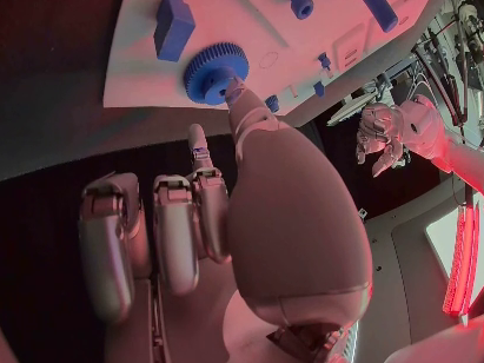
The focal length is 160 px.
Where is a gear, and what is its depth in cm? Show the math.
Position in the image: (216, 72)
Endpoints: (190, 99), (239, 46)
Span in the image = √((239 − 190)² + (99 − 46)²) = 72 px
Actual span ≈ 5.6 cm
Depth = focal length × actual span / span in the image = 160 × 5.6 / 72 = 12.4 cm
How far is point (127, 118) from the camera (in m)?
0.142
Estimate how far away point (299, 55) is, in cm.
17.4
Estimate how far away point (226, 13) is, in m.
0.089
